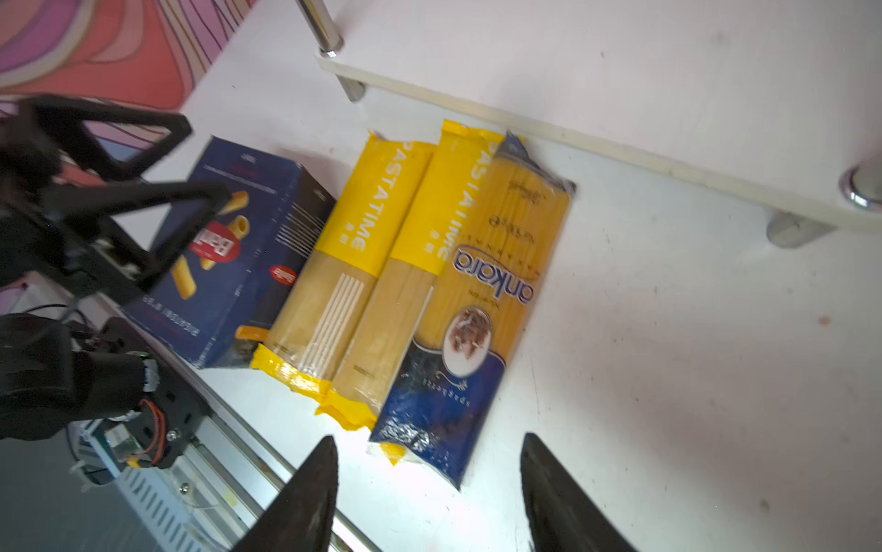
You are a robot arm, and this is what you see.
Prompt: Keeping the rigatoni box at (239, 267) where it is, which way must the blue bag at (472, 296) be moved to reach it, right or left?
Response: left

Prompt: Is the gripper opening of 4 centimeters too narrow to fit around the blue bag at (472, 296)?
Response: yes

